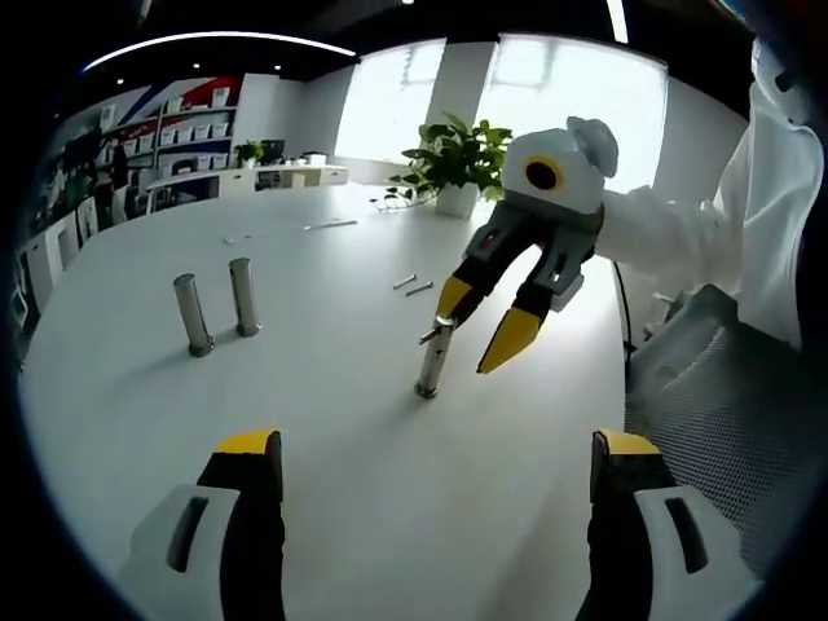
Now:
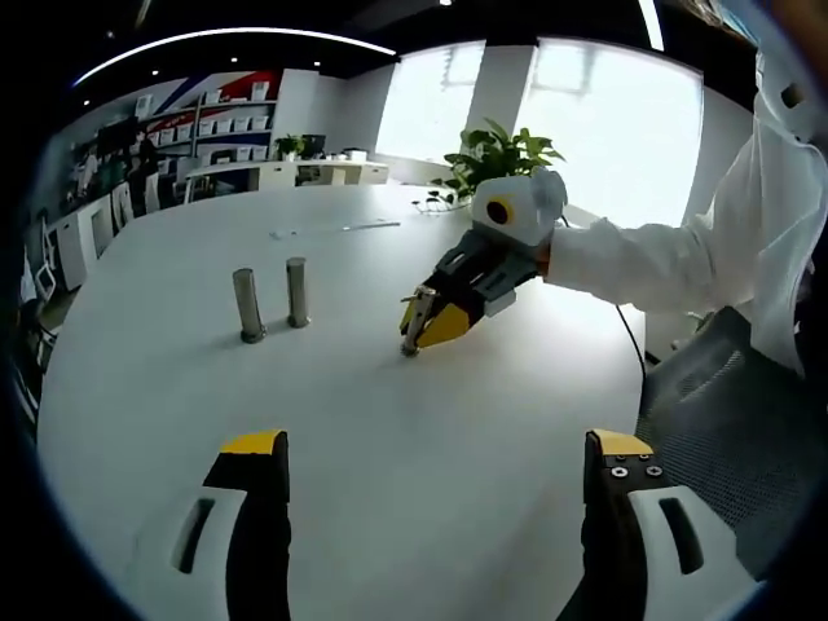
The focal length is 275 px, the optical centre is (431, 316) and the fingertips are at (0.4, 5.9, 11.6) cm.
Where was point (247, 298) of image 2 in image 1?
[189, 306]
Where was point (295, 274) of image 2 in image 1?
[239, 278]
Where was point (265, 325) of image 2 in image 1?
[213, 336]
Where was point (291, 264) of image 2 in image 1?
[234, 266]
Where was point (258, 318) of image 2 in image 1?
[204, 329]
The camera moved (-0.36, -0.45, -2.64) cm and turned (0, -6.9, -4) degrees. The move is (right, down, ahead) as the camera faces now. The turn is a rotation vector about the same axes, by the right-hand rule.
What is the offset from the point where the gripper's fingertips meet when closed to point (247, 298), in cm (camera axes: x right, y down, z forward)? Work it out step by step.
In image 1: (189, 306)
Lens distortion: too large to triangulate
Depth by eye ≈ 19.3 cm
Right of the camera ≈ -15.5 cm
Down from the camera ≈ -1.5 cm
Offset = (right, down, depth) - fingertips = (-15.5, -1.5, 19.3) - (0.4, 5.9, 11.6) = (-15.9, -7.4, 7.7) cm
Would closing now pinch that exact spot? no
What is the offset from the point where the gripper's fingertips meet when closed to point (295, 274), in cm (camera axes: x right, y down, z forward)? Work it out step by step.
In image 1: (239, 278)
Lens distortion: too large to triangulate
Depth by eye ≈ 21.8 cm
Right of the camera ≈ -11.9 cm
Down from the camera ≈ -3.6 cm
Offset = (right, down, depth) - fingertips = (-11.9, -3.6, 21.8) - (0.4, 5.9, 11.6) = (-12.3, -9.5, 10.2) cm
Would closing now pinch that exact spot? no
